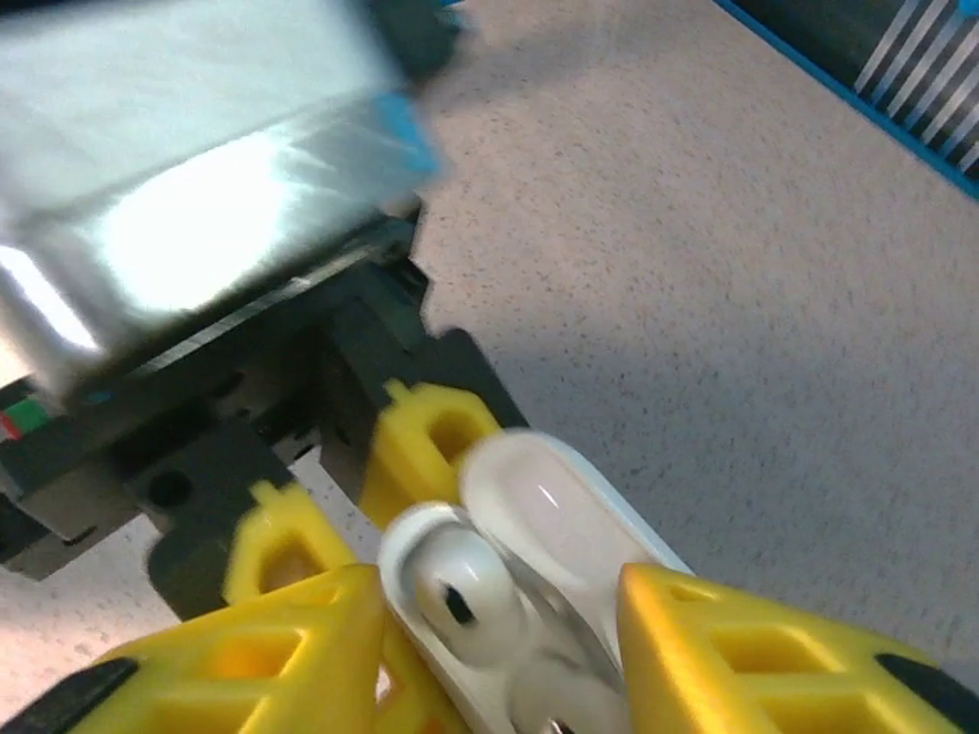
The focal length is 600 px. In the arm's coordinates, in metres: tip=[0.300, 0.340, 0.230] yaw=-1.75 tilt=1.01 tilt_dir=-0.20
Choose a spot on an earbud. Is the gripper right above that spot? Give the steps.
Earbud: at (467, 600)
Going straight down, the gripper lands at: (500, 599)
Gap right in the picture ≈ -0.006 m
Gap up in the picture ≈ 0.000 m
Picture right, in the arm's axes = (cos(yaw), sin(yaw)) = (cos(-1.75), sin(-1.75)) = (-0.178, -0.984)
Picture up, in the arm's axes = (-sin(yaw), cos(yaw)) = (0.984, -0.178)
Move = gap right × picture right + gap up × picture up = -0.006 × (-0.178, -0.984) + 0.000 × (0.984, -0.178) = (0.001, 0.006) m
Goal = tip + move = (0.300, 0.340) + (0.001, 0.006) = (0.301, 0.346) m
Length of the move = √(0.001² + 0.006²) = 0.006 m
Lined up (within 0.02 m)? 0.006 < 0.02, so yes
